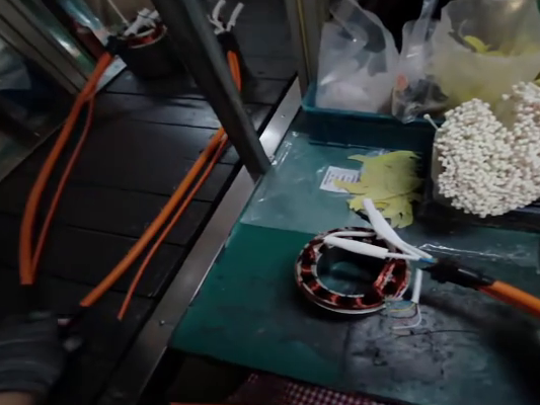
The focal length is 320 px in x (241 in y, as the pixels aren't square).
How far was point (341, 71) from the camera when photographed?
52.3 cm

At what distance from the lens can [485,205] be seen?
0.993 ft

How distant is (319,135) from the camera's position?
0.535 meters

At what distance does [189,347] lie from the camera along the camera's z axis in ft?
1.232

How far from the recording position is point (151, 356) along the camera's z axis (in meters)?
0.378

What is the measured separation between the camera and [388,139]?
50.7cm

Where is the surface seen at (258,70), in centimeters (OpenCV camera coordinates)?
(-1.8, -36.8, 74.3)

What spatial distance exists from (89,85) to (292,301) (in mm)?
683

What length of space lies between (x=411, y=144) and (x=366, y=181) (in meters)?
0.116

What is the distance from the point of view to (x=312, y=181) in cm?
50.4

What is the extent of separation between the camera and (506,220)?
378 millimetres

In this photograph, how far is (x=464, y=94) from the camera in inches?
15.59

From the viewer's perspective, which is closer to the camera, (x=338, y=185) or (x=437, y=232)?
(x=437, y=232)

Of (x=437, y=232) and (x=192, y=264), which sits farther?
(x=192, y=264)

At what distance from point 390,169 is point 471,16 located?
0.905ft

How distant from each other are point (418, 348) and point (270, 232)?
26.6cm

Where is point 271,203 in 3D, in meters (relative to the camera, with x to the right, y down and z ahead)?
(0.005, 0.004, 0.484)

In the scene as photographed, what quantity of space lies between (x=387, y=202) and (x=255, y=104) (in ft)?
1.246

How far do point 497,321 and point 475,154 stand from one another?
0.251 meters

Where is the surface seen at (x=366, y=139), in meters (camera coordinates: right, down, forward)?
(0.157, -0.133, 0.517)
